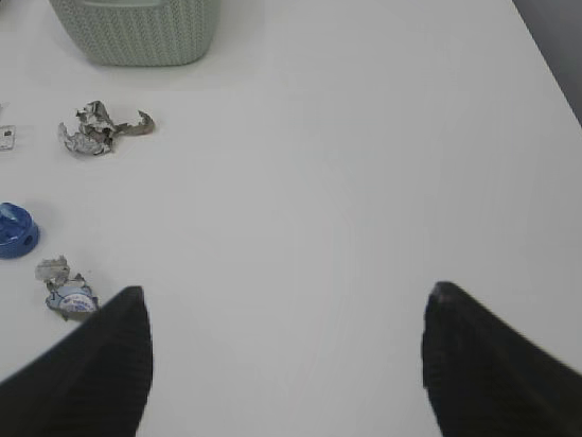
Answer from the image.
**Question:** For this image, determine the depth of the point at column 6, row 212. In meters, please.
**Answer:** 0.384 m

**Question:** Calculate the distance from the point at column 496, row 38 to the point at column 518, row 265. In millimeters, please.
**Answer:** 269 mm

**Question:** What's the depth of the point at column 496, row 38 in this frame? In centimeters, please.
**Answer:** 53.1 cm

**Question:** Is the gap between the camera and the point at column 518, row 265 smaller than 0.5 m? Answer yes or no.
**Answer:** Yes

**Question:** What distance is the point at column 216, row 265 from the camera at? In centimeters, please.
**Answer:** 37.8 cm

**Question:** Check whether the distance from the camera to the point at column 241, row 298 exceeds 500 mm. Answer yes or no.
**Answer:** No

